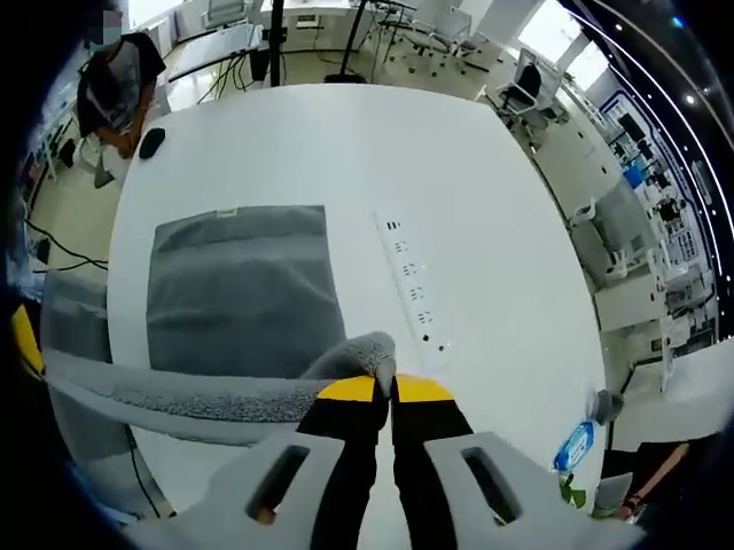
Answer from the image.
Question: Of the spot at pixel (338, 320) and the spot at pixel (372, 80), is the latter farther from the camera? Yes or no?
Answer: Yes.

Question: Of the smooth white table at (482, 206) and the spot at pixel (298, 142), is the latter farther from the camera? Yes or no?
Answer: No.

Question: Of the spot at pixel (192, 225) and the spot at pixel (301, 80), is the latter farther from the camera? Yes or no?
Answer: Yes.

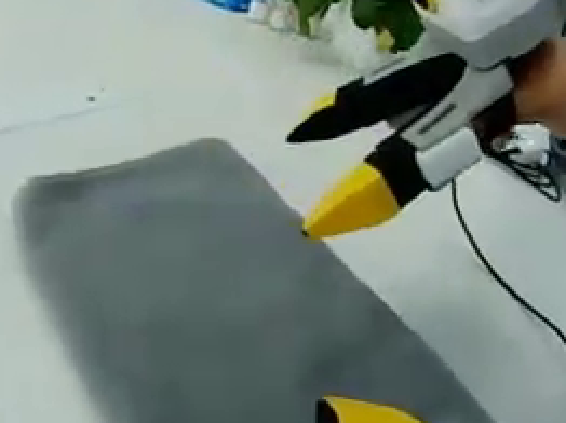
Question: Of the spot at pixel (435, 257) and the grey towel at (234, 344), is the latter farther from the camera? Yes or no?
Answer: No.

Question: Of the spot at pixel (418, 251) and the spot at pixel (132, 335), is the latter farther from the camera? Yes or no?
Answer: No.

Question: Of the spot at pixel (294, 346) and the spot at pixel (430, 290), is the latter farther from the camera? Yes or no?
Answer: Yes.

